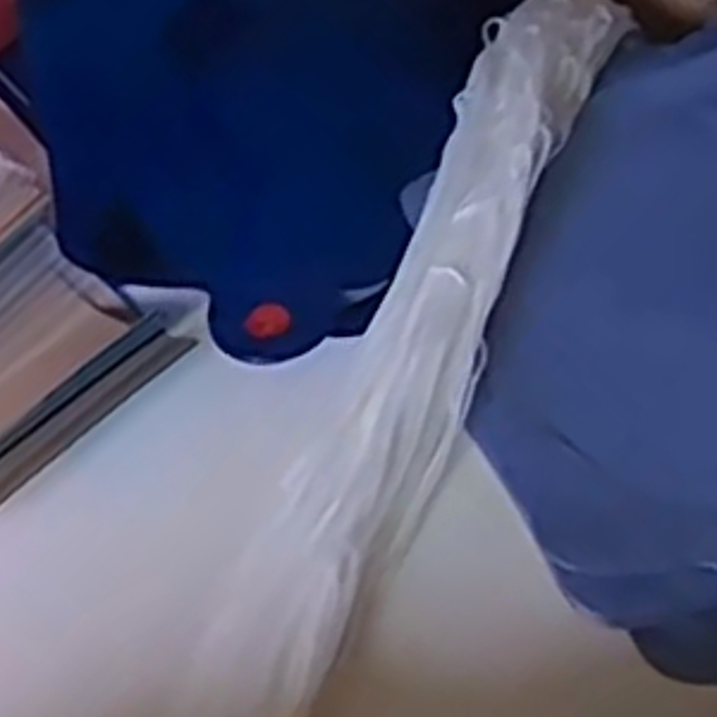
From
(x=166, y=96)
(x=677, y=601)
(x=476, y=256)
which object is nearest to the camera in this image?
(x=677, y=601)

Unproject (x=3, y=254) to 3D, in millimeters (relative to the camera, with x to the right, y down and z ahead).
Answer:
(-132, -39, 512)

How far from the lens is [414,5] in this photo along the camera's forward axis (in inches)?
23.66

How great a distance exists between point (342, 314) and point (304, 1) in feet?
0.520

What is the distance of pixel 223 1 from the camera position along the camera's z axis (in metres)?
0.577

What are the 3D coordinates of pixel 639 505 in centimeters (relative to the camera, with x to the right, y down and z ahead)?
(9.0, 4.7, 45.6)

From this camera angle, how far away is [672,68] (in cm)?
58.1

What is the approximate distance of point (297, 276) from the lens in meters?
0.505

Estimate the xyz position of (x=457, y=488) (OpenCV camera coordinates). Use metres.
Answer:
(0.035, 0.046, 0.499)

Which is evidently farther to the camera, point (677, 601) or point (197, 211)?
point (197, 211)

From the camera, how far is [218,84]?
21.72 inches

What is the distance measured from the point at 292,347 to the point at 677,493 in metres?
0.139

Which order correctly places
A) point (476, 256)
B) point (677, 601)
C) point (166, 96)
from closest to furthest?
point (677, 601) < point (476, 256) < point (166, 96)

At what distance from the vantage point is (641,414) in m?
0.475

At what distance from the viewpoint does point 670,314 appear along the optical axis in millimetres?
502

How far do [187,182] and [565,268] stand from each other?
0.470 ft

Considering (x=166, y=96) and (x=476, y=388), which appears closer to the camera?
(x=476, y=388)

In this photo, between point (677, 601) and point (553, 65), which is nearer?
point (677, 601)

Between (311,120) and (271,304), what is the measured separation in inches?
3.68

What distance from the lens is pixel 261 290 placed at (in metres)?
0.504

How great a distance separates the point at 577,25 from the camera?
1.878 ft

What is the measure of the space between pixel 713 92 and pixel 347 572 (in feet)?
0.865

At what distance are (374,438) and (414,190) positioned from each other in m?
0.113
